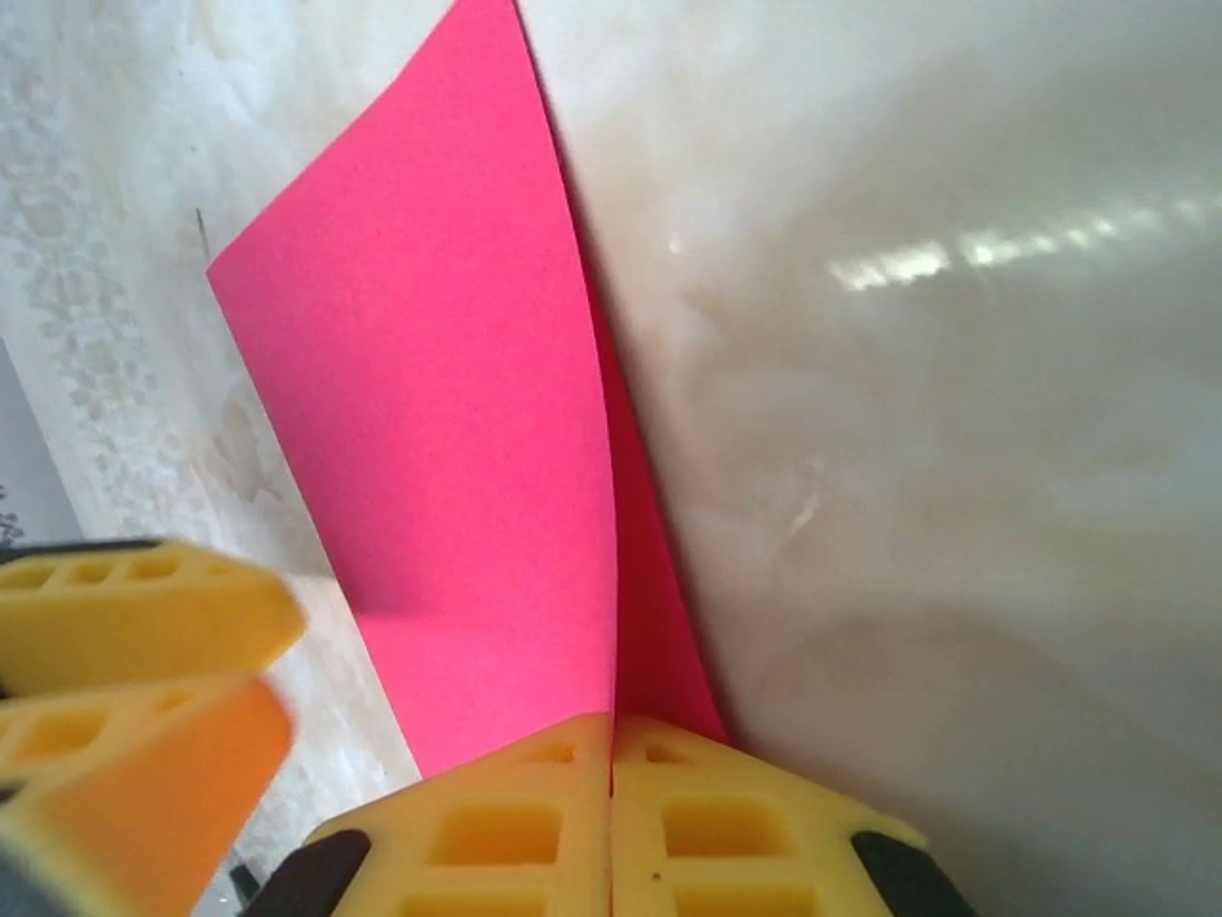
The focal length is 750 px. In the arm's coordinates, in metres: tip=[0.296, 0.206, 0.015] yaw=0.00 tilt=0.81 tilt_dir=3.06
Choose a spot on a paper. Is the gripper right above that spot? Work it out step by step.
Paper: at (405, 297)
Where the gripper would land: (648, 728)
Offset right in the picture ≈ -0.043 m
Offset up in the picture ≈ 0.050 m
Picture right, in the arm's axes = (cos(yaw), sin(yaw)) = (cos(0.00), sin(0.00)) = (1.000, 0.000)
Picture up, in the arm's axes = (-sin(yaw), cos(yaw)) = (0.000, 1.000)
Move = offset right × picture right + offset up × picture up = -0.043 × (1.000, 0.000) + 0.050 × (0.000, 1.000) = (-0.043, 0.050) m
Target = tip + move = (0.296, 0.206) + (-0.043, 0.050) = (0.253, 0.256) m
Length of the move = √((-0.043)² + 0.050²) = 0.066 m
Lined up (within 0.02 m)? 0.066 ≥ 0.02, so no
